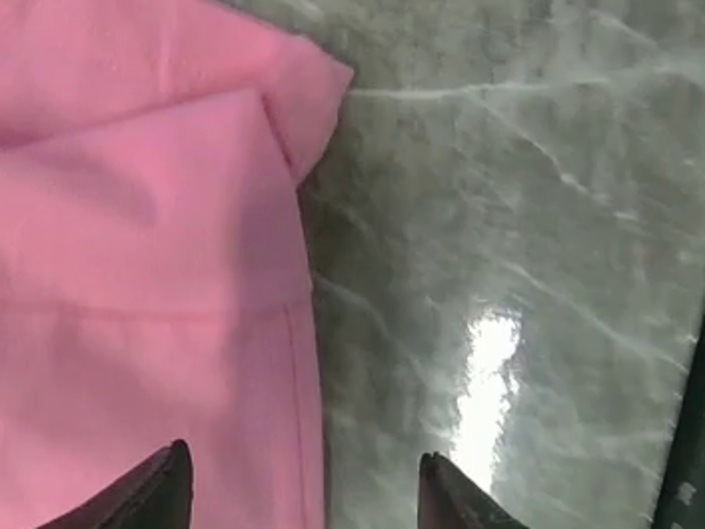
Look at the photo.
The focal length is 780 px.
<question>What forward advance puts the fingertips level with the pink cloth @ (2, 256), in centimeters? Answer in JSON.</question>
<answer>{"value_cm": 4.5}</answer>
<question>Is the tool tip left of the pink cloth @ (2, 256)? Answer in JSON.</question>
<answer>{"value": false}</answer>
